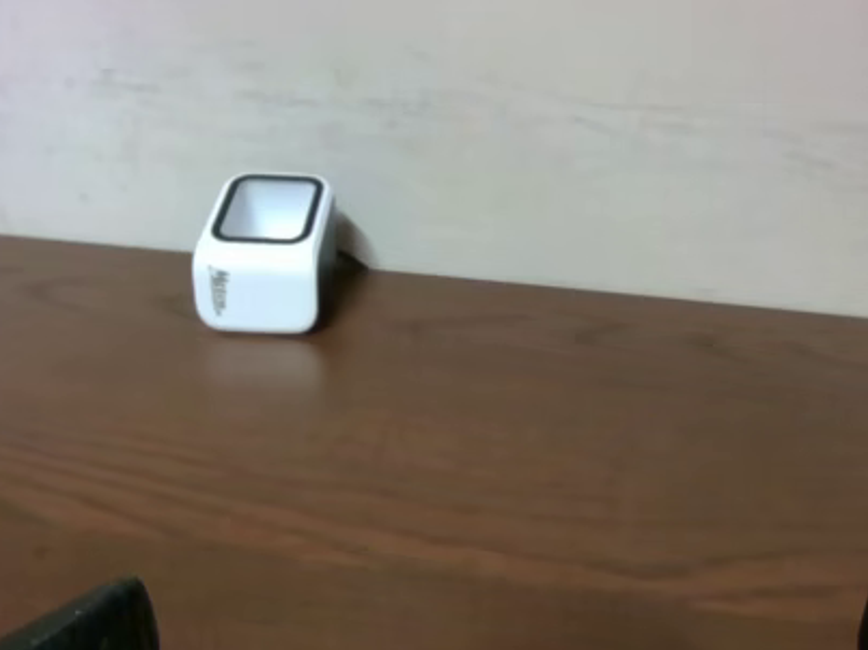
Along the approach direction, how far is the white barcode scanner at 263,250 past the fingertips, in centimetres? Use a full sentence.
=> The forward offset of the white barcode scanner at 263,250 from the gripper's fingertips along the approach axis is 40.4 cm.
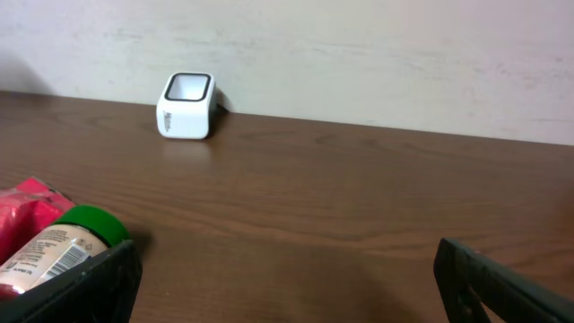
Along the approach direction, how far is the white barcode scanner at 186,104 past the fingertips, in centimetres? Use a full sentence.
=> The forward offset of the white barcode scanner at 186,104 from the gripper's fingertips along the approach axis is 40.4 cm.
